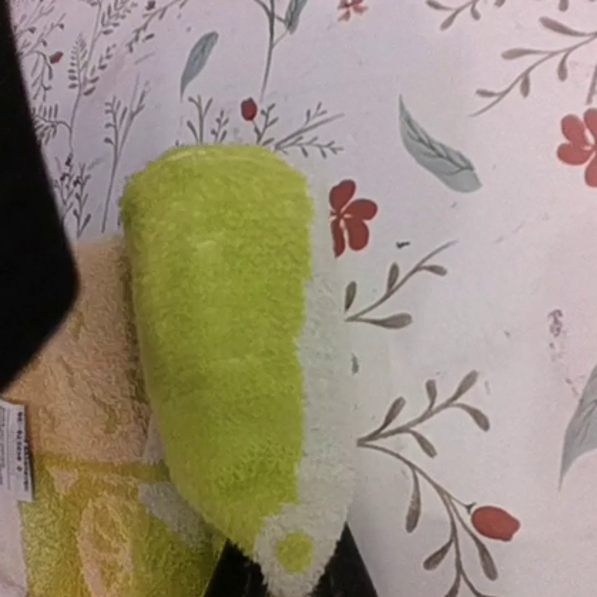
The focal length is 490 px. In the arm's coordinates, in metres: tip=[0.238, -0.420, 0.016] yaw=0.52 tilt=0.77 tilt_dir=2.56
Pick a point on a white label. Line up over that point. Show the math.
White label: at (10, 452)
Spot straight below the gripper: (313, 524)
Gap right in the picture: about -0.096 m
Gap up in the picture: about 0.010 m
Picture right, in the arm's axes = (cos(yaw), sin(yaw)) = (cos(0.52), sin(0.52)) = (0.868, 0.497)
Picture up, in the arm's axes = (-sin(yaw), cos(yaw)) = (-0.497, 0.868)
Move = gap right * picture right + gap up * picture up = -0.096 * (0.868, 0.497) + 0.010 * (-0.497, 0.868) = (-0.088, -0.039) m
Goal = tip + move = (0.238, -0.420) + (-0.088, -0.039) = (0.150, -0.459) m
Distance to move = sqrt((-0.088)^2 + (-0.039)^2) = 0.096 m
Lined up before moving (within 0.02 m)? 0.096 >= 0.02, so no
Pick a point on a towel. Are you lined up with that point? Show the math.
Towel: at (238, 309)
Spot straight below the gripper: (313, 524)
Gap right in the picture: about 0.002 m
Gap up in the picture: about 0.044 m
Picture right, in the arm's axes = (cos(yaw), sin(yaw)) = (cos(0.52), sin(0.52)) = (0.868, 0.497)
Picture up, in the arm's axes = (-sin(yaw), cos(yaw)) = (-0.497, 0.868)
Move = gap right * picture right + gap up * picture up = 0.002 * (0.868, 0.497) + 0.044 * (-0.497, 0.868) = (-0.020, 0.039) m
Goal = tip + move = (0.238, -0.420) + (-0.020, 0.039) = (0.218, -0.381) m
Distance to move = sqrt((-0.020)^2 + 0.039^2) = 0.044 m
Lined up (within 0.02 m)? 0.044 >= 0.02, so no
